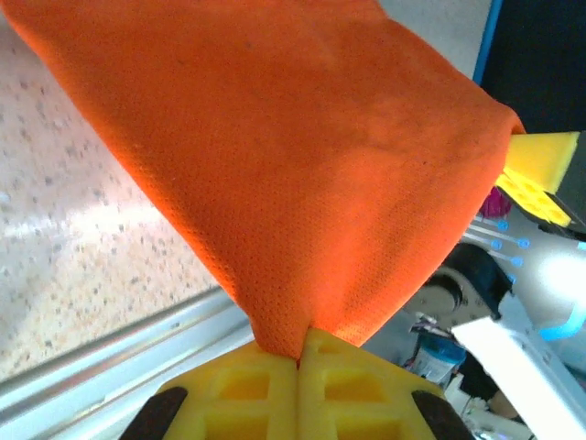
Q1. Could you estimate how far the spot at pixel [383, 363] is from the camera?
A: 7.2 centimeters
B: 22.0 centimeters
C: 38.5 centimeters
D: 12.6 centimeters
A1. A

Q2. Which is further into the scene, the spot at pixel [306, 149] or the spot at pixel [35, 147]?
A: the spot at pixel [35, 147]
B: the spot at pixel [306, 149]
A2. A

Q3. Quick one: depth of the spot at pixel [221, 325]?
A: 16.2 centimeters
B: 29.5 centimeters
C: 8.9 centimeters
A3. B

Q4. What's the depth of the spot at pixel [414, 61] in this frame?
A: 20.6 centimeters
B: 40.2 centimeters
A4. A

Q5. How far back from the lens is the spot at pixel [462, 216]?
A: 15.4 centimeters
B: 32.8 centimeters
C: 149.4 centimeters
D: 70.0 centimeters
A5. A

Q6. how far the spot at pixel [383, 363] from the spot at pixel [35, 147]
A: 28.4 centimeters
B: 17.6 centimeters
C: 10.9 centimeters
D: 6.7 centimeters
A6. B

